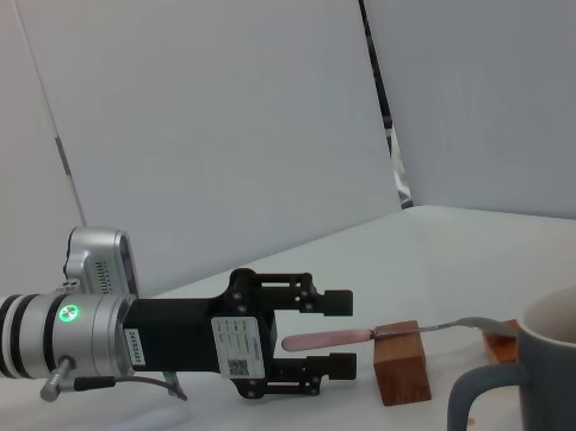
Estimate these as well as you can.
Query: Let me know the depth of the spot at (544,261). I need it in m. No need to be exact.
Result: About 0.66 m.
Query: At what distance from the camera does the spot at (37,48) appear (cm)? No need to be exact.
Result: It's 78 cm away.
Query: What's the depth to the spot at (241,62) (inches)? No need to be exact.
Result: It's about 34 in away.
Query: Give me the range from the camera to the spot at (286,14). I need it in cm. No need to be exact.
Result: It's roughly 89 cm from the lens.
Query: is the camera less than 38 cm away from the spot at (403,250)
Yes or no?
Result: no
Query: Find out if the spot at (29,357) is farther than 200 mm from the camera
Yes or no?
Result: yes
